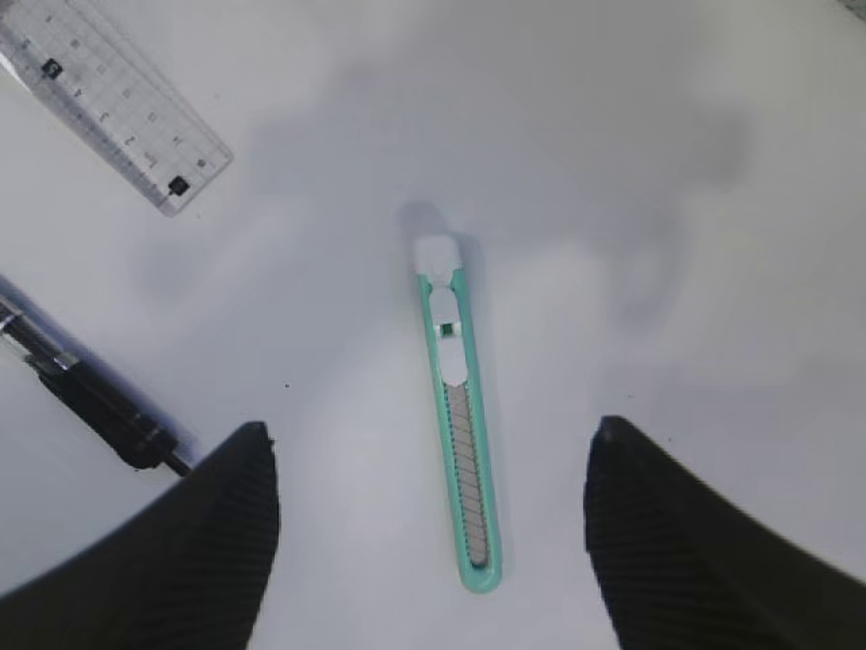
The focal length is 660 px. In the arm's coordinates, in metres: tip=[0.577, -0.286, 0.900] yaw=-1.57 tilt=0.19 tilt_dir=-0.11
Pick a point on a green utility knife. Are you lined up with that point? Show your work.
Green utility knife: at (437, 260)
Going straight down, the gripper lands at: (416, 306)
Gap right in the image ≈ 0.007 m
Gap up in the image ≈ 0.015 m
Image right, in the arm's axes = (cos(yaw), sin(yaw)) = (cos(-1.57), sin(-1.57)) = (0.001, -1.000)
Image up, in the arm's axes = (-sin(yaw), cos(yaw)) = (1.000, 0.001)
Move = gap right × image right + gap up × image up = 0.007 × (0.001, -1.000) + 0.015 × (1.000, 0.001) = (0.015, -0.007) m
Goal = tip + move = (0.577, -0.286) + (0.015, -0.007) = (0.592, -0.293) m
Length of the move = √(0.015² + (-0.007)²) = 0.017 m
Lined up (within 0.02 m)? 0.017 < 0.02, so yes
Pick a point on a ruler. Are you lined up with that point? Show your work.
Ruler: at (64, 50)
Going straight down, the gripper lands at: (416, 306)
Gap right in the image ≈ -0.110 m
Gap up in the image ≈ 0.080 m
Image right, in the arm's axes = (cos(yaw), sin(yaw)) = (cos(-1.57), sin(-1.57)) = (0.001, -1.000)
Image up, in the arm's axes = (-sin(yaw), cos(yaw)) = (1.000, 0.001)
Move = gap right × image right + gap up × image up = -0.110 × (0.001, -1.000) + 0.080 × (1.000, 0.001) = (0.080, 0.110) m
Goal = tip + move = (0.577, -0.286) + (0.080, 0.110) = (0.657, -0.176) m
Length of the move = √(0.080² + 0.110²) = 0.136 m
Lined up (within 0.02 m)? 0.136 ≥ 0.02, so no
